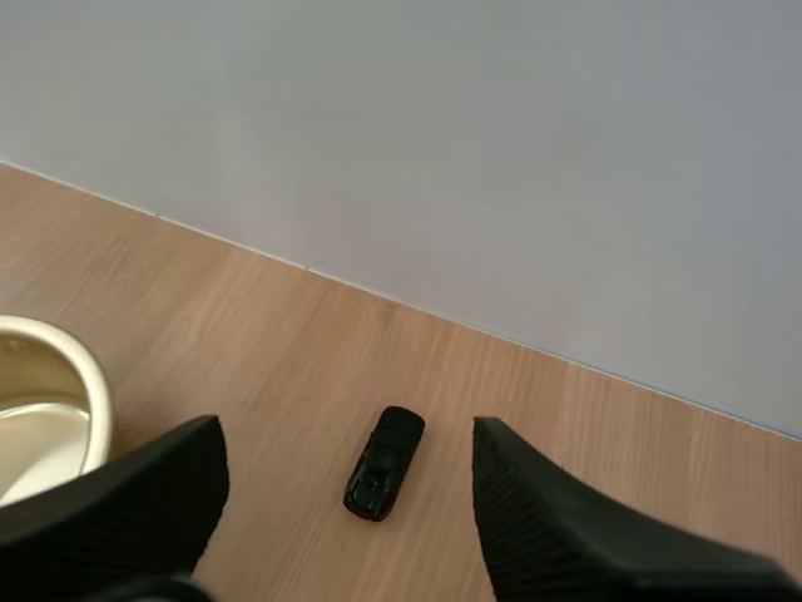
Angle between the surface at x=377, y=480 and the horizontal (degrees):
7
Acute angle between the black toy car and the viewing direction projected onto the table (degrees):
22
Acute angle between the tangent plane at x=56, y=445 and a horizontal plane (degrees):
5
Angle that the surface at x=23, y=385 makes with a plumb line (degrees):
4
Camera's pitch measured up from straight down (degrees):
36
